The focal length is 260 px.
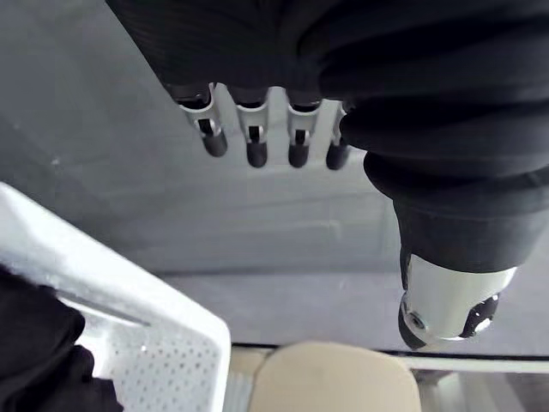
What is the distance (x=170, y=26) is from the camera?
0.217ft

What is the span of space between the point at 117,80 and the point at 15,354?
163 mm

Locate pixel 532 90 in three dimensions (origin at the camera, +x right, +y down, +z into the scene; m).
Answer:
(0.045, -0.023, 0.046)

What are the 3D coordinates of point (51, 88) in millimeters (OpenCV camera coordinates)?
(-154, -85, 171)

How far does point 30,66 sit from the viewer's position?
0.16 m

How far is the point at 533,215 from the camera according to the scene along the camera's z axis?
70 mm

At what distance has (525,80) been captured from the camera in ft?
0.15

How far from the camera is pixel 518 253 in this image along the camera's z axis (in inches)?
3.08

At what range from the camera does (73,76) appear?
16.4 centimetres

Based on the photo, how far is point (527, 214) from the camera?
0.225 feet

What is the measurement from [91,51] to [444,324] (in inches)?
9.21

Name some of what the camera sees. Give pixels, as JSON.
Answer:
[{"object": "dark garment", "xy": [38, 343]}]

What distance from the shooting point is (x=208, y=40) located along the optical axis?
69 mm

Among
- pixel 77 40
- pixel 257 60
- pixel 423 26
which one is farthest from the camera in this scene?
pixel 77 40

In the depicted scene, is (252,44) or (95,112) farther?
(95,112)

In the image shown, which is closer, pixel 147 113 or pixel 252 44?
pixel 252 44

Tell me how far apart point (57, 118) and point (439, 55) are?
245mm

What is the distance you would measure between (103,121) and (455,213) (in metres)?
0.23
